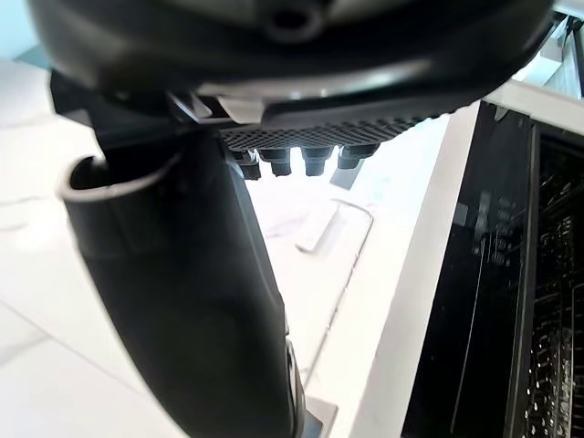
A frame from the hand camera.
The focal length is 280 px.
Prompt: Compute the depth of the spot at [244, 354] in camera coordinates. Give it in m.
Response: 0.067

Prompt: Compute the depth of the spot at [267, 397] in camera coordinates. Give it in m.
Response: 0.074

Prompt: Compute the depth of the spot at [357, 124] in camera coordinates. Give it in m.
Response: 0.065

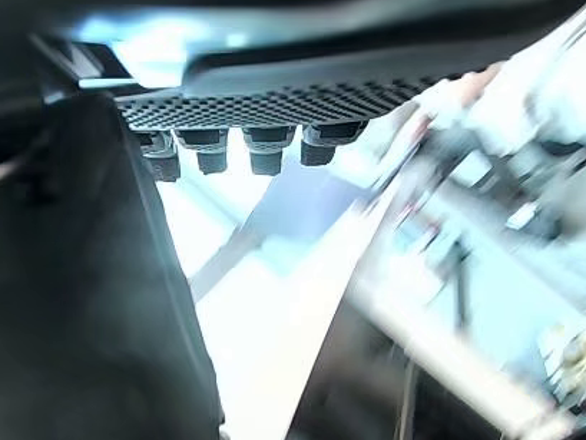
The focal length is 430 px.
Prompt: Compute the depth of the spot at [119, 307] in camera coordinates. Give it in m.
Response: 0.056

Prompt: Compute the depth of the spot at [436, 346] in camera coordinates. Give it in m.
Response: 0.555

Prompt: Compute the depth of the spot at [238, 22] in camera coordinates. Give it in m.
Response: 0.049

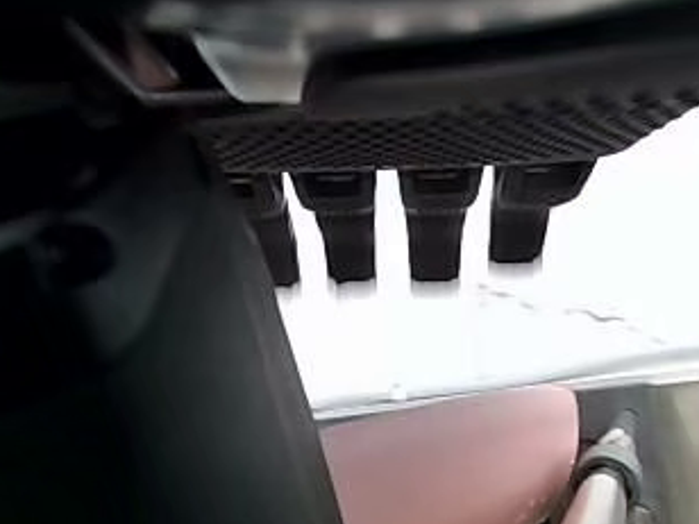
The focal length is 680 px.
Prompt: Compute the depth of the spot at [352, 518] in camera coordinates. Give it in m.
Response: 0.112

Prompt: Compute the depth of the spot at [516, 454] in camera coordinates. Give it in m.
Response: 0.120

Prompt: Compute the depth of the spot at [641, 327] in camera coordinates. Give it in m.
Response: 0.350

